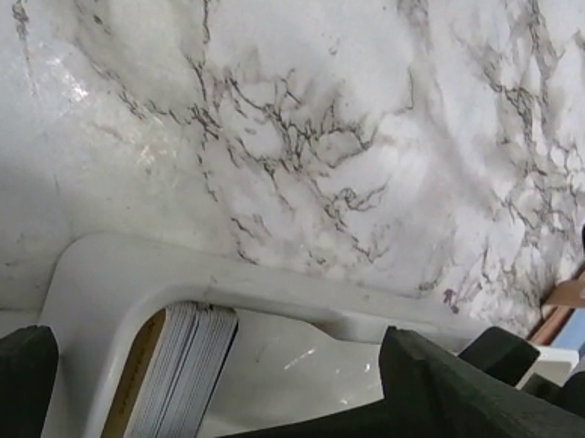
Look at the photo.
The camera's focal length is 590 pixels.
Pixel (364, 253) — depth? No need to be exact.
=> 0.27 m.
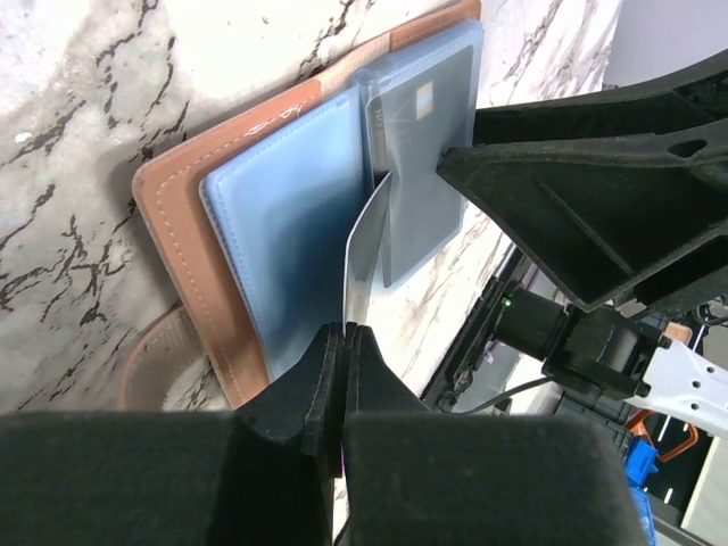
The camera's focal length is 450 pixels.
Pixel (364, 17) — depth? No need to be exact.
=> 0.14 m.
